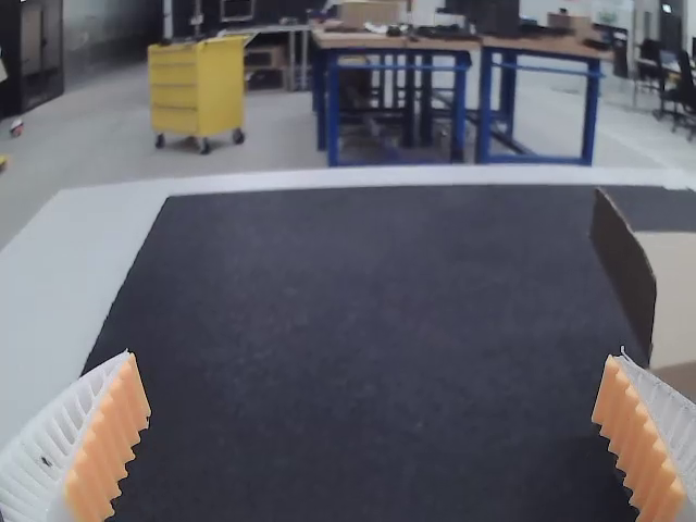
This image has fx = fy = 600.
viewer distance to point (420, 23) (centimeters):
337
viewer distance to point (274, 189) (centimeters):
97
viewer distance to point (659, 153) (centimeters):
478
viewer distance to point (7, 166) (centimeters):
440
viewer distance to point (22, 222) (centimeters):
314
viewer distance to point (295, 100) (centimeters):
660
